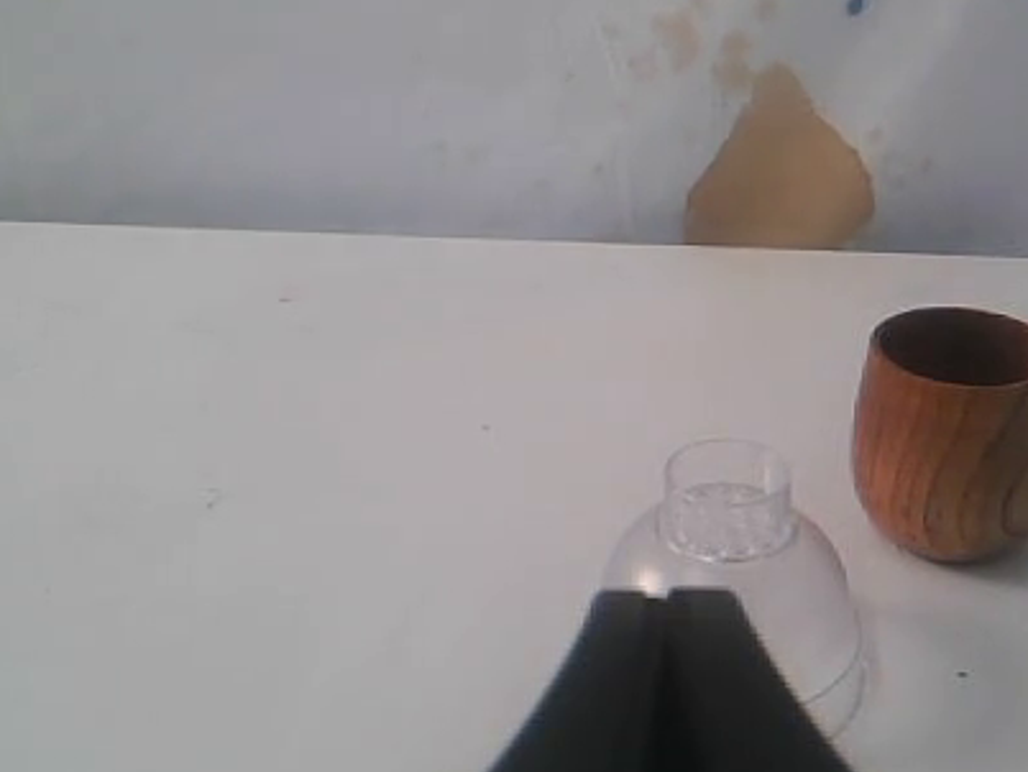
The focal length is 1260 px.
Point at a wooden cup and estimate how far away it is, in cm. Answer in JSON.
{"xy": [957, 433], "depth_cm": 43.6}
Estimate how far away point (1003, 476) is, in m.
0.443
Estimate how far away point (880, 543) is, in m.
0.480
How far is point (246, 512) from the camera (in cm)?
50.6
